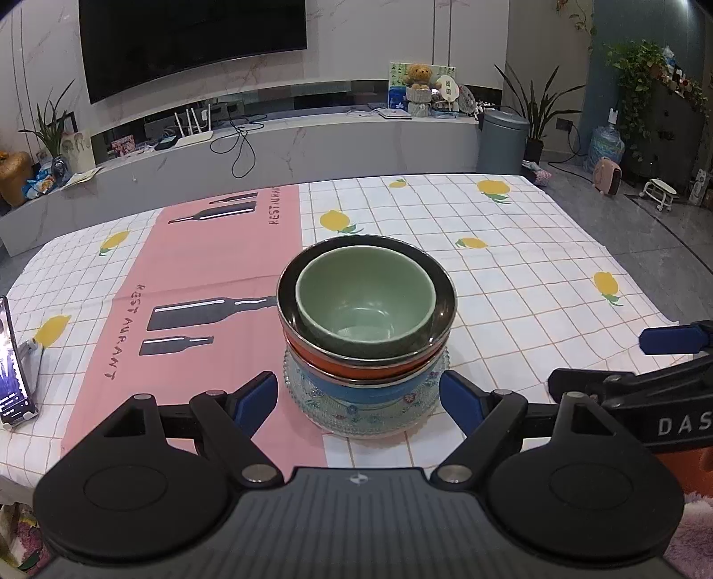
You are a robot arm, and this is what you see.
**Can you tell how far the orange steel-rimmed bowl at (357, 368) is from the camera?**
200 millimeters.

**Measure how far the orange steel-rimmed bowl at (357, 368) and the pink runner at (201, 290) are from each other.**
307 millimeters.

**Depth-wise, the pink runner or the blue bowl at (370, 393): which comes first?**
The blue bowl.

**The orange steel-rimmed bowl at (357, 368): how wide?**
123 millimeters.

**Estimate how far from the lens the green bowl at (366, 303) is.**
270 millimeters.

